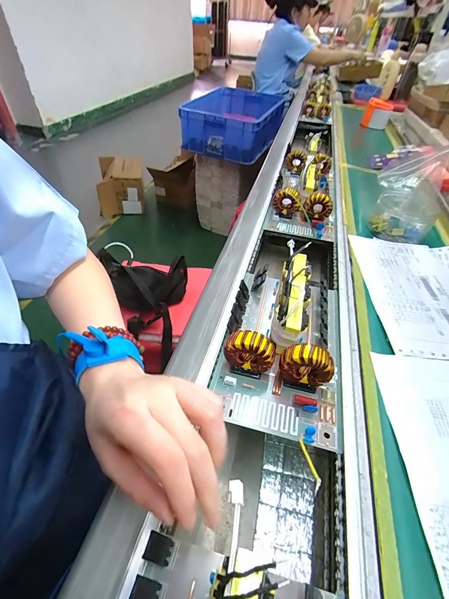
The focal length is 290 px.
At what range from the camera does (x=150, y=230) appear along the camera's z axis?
2280 millimetres

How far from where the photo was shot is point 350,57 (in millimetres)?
1841

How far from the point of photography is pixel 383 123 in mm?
1100

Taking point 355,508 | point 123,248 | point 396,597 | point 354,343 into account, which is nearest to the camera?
point 396,597

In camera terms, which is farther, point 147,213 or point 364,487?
point 147,213

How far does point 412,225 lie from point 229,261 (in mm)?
325

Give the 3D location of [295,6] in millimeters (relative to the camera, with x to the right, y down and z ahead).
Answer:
(445, -1827, 1814)

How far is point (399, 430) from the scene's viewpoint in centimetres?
26.6

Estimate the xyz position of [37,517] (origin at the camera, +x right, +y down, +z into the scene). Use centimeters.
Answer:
(-15.9, 18.5, 24.7)

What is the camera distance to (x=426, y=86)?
99.0cm

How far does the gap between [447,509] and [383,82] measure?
1.710 m

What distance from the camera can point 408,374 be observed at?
1.005 ft

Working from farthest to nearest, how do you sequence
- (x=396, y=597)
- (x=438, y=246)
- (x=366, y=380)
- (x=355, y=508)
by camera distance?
(x=438, y=246) > (x=366, y=380) > (x=355, y=508) > (x=396, y=597)

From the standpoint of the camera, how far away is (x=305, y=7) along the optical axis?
1.700 m

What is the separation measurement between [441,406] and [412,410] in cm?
2.9

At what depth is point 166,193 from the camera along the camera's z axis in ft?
6.852

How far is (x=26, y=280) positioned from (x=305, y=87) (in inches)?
73.79

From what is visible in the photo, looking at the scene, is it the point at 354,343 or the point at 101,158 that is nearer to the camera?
the point at 354,343

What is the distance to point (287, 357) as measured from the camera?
0.937 ft

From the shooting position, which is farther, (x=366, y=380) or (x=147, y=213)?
(x=147, y=213)

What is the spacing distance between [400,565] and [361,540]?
1.01 inches

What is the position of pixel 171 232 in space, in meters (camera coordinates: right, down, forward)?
(-0.396, -0.500, 2.186)

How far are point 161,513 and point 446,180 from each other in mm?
864
